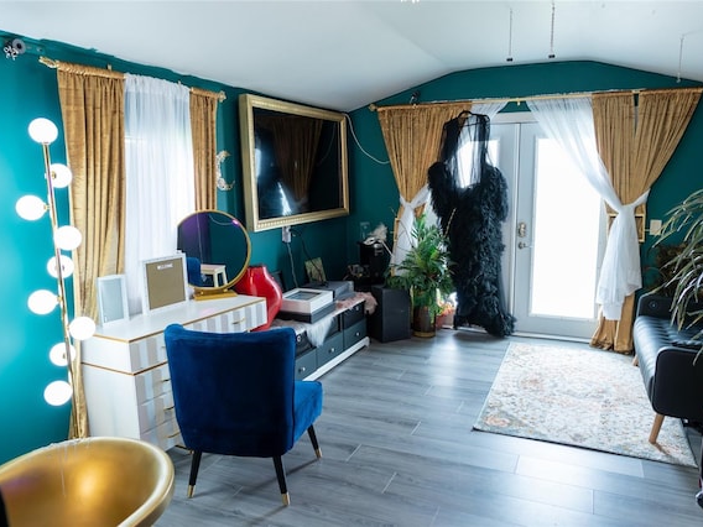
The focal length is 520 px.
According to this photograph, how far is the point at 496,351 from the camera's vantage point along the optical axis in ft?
14.6

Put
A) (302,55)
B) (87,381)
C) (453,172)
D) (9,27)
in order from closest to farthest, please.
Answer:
(9,27)
(87,381)
(302,55)
(453,172)

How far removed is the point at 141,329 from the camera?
265 centimetres

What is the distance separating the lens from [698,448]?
284 cm

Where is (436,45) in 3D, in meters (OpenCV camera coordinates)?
(0.63, -1.62, 3.86)

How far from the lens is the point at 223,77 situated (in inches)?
138

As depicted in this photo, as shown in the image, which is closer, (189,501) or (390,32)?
(189,501)

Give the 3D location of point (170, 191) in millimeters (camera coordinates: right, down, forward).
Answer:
(-1093, -437, 3174)

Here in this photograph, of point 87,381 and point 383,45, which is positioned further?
point 383,45

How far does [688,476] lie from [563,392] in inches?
41.4

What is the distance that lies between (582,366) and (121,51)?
12.5ft

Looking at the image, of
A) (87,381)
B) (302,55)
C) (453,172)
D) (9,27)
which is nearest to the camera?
(9,27)

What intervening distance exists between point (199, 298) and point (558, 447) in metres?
2.31

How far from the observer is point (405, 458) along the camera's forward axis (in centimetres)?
280

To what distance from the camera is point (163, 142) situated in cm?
310

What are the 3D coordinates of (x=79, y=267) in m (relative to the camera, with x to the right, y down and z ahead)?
(-1.36, 0.02, 2.64)

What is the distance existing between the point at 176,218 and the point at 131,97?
0.75 m

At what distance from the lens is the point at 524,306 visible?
16.1ft

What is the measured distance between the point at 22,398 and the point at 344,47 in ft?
9.14

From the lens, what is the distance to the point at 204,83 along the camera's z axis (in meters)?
3.48

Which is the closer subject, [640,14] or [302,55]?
[640,14]

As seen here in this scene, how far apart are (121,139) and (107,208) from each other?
14.9 inches

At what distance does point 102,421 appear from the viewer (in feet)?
8.72
